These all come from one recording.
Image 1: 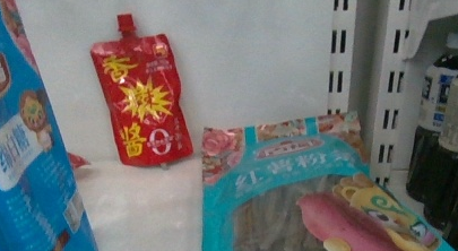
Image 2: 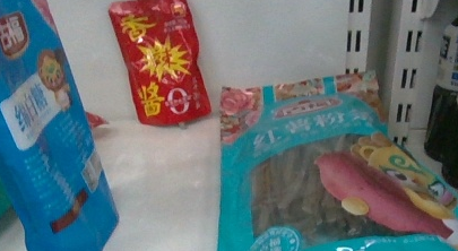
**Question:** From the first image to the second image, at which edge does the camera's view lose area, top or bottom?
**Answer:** Top.

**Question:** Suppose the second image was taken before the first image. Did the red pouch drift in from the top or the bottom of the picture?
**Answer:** The top.

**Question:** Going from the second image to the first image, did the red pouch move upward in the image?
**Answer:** No.

